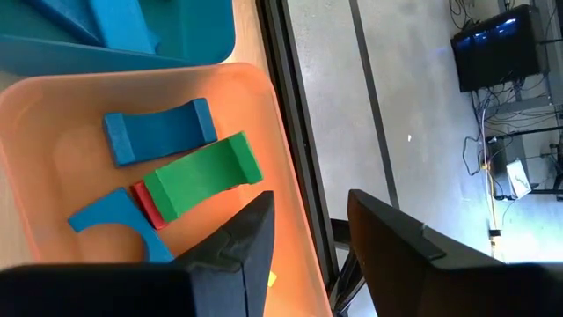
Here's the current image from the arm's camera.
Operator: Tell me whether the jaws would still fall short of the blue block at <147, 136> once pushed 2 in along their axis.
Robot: Yes
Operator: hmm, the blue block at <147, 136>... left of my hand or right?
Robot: left
